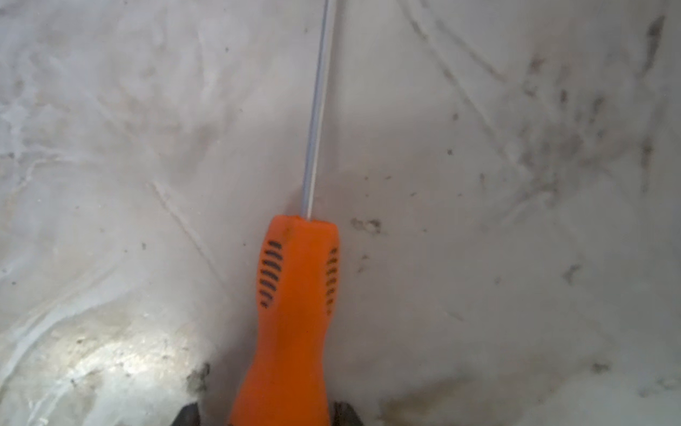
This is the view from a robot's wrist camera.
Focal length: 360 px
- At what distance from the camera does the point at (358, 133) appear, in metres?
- 0.089 m
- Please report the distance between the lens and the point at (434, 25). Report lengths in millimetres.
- 89 mm
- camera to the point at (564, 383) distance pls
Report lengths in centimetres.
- 10.5 cm
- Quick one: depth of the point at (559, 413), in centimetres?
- 10.6 cm
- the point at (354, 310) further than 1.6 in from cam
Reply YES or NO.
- YES
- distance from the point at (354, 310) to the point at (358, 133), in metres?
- 0.041 m
